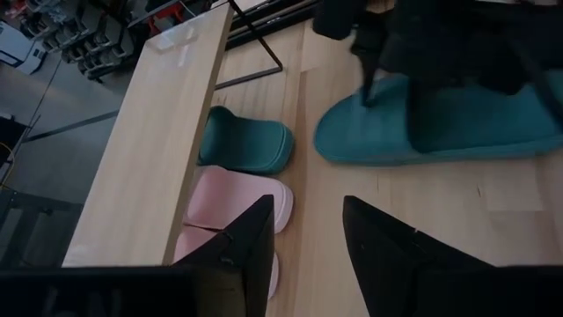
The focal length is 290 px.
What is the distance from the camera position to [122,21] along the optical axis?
8.194 feet

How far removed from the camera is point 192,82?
0.369 metres

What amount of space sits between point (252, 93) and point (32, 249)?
268.3cm

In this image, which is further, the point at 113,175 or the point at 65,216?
the point at 65,216

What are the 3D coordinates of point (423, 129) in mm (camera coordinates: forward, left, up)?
(330, -163, 36)

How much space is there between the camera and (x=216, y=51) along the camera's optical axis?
367 millimetres

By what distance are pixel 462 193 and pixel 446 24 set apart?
18.0cm

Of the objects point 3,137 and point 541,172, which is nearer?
point 541,172

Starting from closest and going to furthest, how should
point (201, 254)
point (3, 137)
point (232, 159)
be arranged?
point (201, 254), point (232, 159), point (3, 137)

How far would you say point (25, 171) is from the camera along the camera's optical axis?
3.157 metres

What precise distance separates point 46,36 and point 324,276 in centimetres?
327.2

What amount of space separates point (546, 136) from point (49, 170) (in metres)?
3.682

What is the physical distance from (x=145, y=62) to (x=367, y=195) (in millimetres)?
407

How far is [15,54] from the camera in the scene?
3994 millimetres

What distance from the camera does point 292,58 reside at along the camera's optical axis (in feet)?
1.669

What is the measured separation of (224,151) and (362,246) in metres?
0.396

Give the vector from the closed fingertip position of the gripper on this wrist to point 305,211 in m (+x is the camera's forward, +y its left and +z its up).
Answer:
(0.272, -0.020, -0.049)

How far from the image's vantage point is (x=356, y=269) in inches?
3.59

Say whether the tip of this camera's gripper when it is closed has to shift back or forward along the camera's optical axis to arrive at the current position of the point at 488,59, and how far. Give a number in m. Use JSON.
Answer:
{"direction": "forward", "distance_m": 0.103}

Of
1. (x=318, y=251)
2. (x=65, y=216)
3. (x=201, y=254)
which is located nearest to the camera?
(x=201, y=254)

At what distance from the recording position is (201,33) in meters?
0.408

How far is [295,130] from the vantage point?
0.442m

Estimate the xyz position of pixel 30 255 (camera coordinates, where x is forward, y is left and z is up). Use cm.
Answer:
(219.8, 197.6, -73.9)

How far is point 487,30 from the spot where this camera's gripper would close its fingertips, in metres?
0.199

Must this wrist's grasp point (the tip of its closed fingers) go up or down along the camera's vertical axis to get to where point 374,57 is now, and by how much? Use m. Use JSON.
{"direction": "up", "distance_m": 0.116}

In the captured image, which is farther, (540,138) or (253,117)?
(253,117)

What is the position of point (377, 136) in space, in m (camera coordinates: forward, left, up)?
(0.310, -0.103, 0.027)
